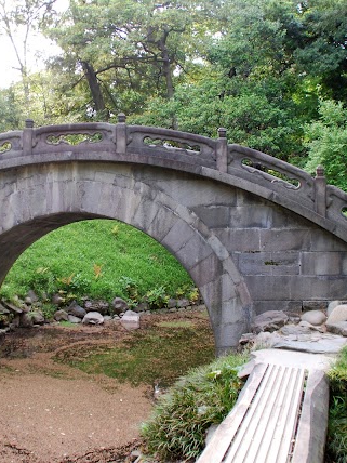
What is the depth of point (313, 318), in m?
7.66
